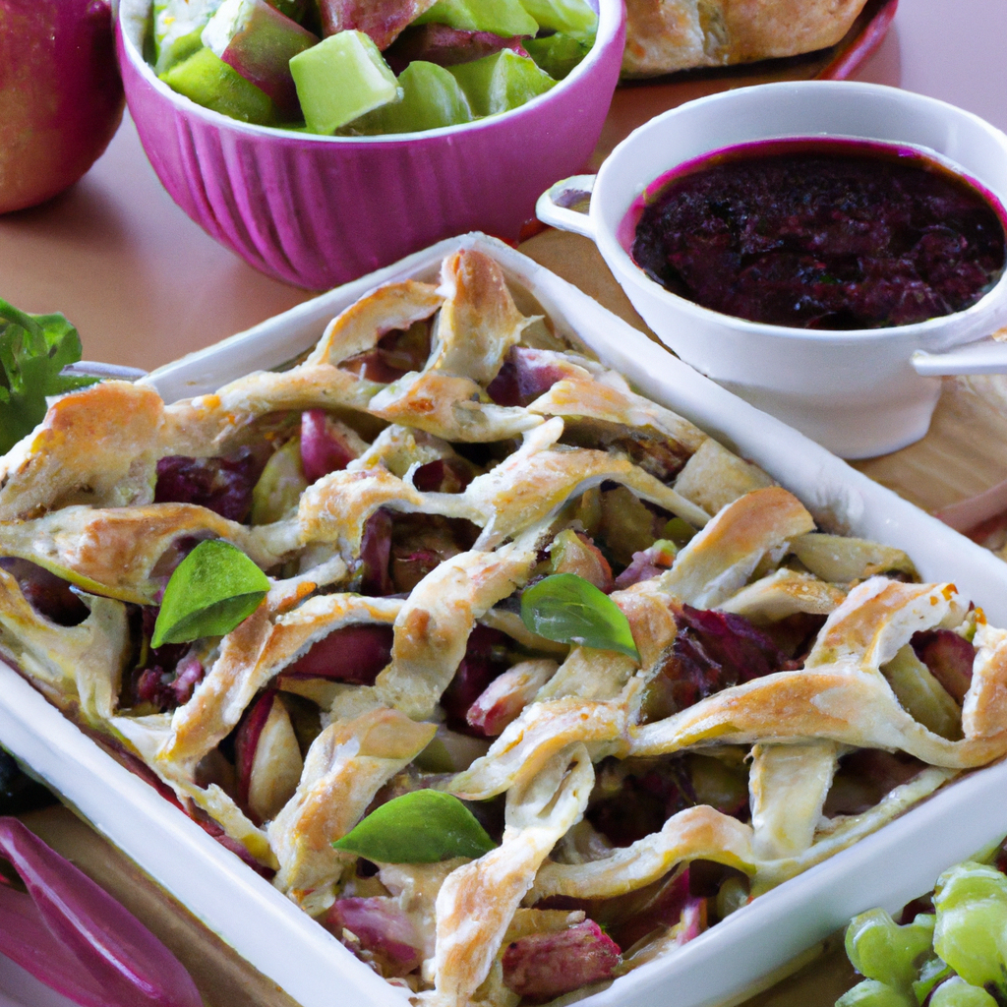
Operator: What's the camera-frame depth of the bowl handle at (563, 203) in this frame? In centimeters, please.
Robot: 57.7 centimeters
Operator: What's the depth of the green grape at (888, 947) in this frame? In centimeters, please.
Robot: 40.6 centimeters
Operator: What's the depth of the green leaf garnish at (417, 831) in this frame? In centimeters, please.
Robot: 42.2 centimeters
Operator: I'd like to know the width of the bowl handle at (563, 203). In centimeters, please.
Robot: 1.7 centimeters
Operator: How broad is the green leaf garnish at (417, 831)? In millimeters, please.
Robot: 17 millimeters
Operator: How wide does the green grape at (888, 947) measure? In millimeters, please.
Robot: 18 millimeters
